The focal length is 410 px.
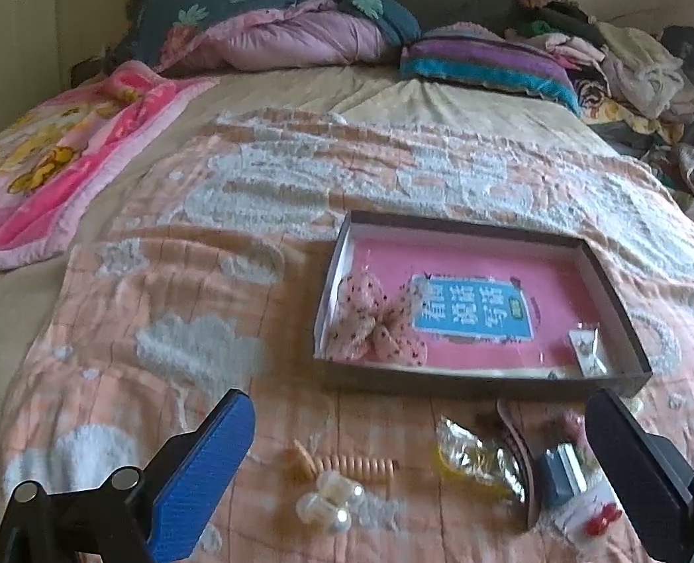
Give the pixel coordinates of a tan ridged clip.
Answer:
(362, 464)

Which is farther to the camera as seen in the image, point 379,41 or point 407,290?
point 379,41

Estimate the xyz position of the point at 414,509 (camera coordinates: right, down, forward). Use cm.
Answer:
(4.2, 16.3, 25.6)

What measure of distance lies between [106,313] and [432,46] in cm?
120.9

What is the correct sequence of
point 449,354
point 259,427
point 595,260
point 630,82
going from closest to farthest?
point 259,427
point 449,354
point 595,260
point 630,82

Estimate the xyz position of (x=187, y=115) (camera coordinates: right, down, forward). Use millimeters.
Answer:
(-403, -398, 889)

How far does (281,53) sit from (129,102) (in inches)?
20.20

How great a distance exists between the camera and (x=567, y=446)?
0.858 ft

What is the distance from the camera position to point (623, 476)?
0.073 m

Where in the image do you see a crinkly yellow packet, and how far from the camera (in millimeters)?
[478, 454], 272 millimeters

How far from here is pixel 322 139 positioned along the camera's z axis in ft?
2.319

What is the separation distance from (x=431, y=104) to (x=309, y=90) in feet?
1.107

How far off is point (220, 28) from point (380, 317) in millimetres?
1171

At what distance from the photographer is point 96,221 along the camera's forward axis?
52.7cm

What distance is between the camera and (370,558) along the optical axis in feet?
0.758

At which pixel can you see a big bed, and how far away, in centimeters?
(259, 94), 100.8 centimeters

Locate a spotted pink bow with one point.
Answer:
(375,319)

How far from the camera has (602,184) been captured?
67.7 cm

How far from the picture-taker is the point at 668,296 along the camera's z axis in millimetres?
417

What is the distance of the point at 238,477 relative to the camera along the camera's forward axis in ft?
0.883

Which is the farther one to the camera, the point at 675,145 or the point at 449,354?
the point at 675,145
